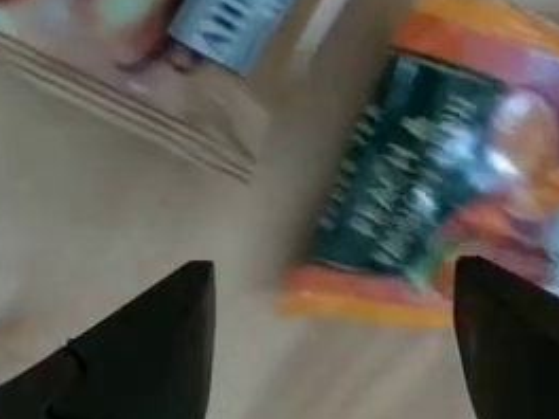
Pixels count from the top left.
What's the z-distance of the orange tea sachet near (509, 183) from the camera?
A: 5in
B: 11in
A
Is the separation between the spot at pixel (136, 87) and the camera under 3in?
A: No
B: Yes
A
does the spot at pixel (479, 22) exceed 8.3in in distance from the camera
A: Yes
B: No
B
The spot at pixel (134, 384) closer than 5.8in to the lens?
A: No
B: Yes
B
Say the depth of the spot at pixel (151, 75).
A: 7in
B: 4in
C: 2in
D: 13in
B
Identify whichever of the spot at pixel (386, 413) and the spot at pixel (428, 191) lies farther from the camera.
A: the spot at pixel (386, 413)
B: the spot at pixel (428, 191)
A
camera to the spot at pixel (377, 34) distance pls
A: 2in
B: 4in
B
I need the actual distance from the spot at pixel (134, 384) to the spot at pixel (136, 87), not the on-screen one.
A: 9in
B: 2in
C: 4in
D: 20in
B
